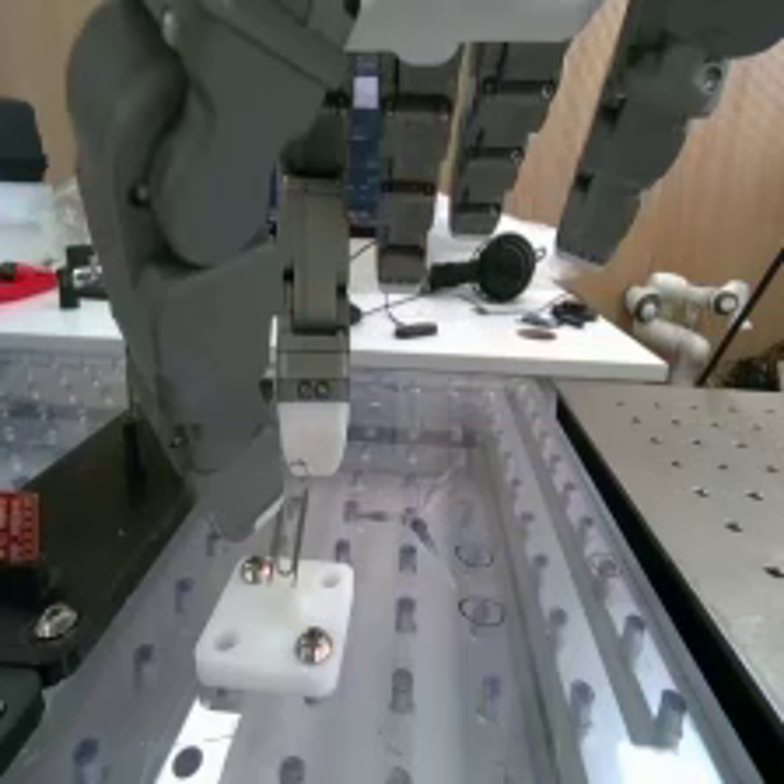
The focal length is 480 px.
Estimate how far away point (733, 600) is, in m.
0.165
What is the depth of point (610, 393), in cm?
33.6
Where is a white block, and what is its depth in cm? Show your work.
Position in the image: (250, 642)
Opposite edges: (210, 619), (343, 632)
Size in pixels = sqrt((343 - 210)**2 + (632 - 619)**2) = 134 px
True size ~ 3.8 cm
Depth = focal length * true size / size in pixels = 480 * 3.8 / 134 = 13.6 cm
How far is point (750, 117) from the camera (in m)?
2.319
